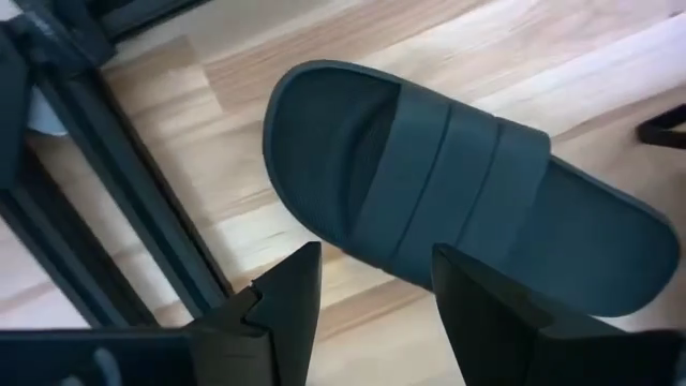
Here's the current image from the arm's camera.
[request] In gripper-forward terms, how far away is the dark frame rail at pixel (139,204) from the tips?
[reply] Roughly 0.089 m
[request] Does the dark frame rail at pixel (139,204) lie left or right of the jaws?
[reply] Left
